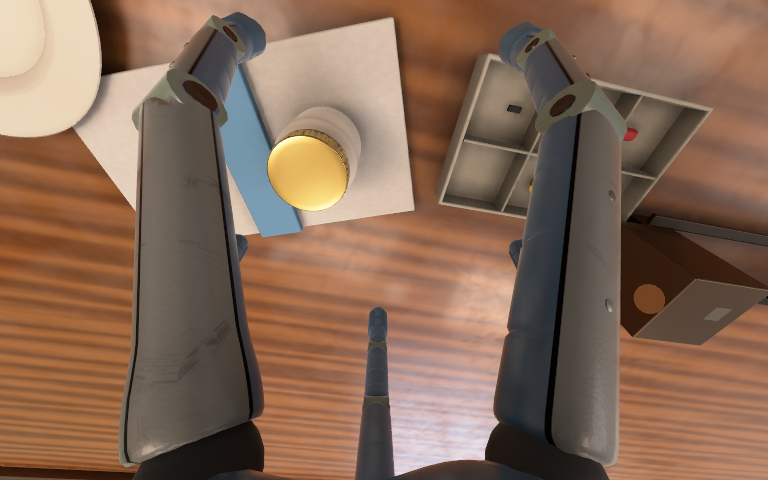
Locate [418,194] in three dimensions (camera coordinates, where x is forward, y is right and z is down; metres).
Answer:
(0.326, 0.041, -0.053)

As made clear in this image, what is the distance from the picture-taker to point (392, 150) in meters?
0.285

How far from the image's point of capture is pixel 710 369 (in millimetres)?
543

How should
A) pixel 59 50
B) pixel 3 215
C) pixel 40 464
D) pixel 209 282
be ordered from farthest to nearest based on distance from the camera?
pixel 40 464 → pixel 3 215 → pixel 59 50 → pixel 209 282

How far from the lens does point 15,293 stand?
40.5 centimetres

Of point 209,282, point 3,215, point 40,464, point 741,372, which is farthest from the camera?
point 40,464

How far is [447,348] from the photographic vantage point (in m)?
0.494

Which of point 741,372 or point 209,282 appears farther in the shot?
point 741,372

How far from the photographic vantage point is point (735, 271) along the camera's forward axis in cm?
25.7

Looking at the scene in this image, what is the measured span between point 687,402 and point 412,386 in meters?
0.622

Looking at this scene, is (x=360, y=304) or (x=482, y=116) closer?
(x=482, y=116)

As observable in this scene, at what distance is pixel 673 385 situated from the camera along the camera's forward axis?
22.64 inches

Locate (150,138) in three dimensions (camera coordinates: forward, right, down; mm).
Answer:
(53, -44, -19)

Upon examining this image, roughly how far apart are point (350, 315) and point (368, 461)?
1.125ft

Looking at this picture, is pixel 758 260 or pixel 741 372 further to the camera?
pixel 741 372

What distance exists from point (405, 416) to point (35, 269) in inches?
27.16

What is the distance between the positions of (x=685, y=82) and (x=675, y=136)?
4.9 centimetres

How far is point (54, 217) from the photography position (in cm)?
33.6

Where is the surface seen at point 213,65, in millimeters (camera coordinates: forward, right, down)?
(75, -46, -47)

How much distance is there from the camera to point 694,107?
0.826 feet

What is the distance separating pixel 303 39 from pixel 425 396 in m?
0.631

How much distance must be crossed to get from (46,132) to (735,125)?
687mm

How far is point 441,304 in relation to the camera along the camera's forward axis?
431mm
